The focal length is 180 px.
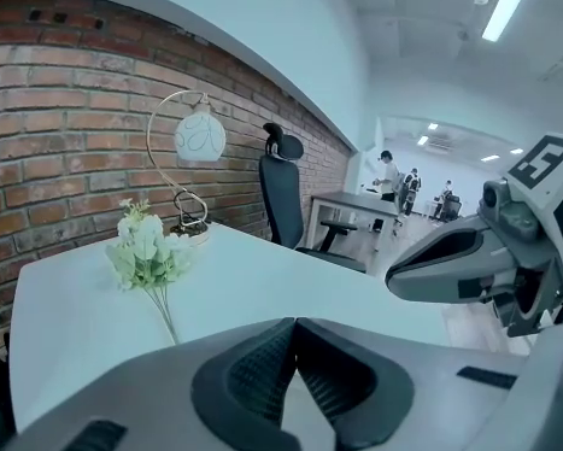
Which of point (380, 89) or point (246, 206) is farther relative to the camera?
point (380, 89)

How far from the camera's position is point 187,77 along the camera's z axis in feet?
1.709

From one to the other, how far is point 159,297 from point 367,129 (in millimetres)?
3110

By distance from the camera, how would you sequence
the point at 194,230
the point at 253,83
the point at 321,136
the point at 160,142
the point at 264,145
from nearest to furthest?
the point at 194,230, the point at 160,142, the point at 253,83, the point at 264,145, the point at 321,136

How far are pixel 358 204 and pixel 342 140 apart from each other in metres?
0.936

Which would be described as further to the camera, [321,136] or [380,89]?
[380,89]

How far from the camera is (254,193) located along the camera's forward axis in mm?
1013

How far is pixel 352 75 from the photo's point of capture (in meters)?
1.555

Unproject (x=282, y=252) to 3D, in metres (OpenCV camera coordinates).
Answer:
(0.003, 0.073, 0.483)

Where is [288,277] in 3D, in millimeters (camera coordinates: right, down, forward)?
(15, 111, 374)

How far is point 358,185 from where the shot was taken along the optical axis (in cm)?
276.1

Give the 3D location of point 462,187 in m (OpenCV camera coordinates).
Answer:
(4.744, -1.068, 3.497)

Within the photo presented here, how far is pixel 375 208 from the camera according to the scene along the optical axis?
1538 millimetres

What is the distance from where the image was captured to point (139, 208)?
0.287m

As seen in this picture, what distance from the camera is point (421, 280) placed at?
112mm

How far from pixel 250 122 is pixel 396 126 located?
4767mm

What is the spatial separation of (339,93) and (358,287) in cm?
167.9

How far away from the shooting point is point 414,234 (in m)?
3.565

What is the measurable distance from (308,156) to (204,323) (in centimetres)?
144.6

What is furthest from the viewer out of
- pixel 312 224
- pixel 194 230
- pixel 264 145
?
pixel 312 224

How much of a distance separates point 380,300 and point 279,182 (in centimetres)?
66.5

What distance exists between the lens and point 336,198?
1.763m
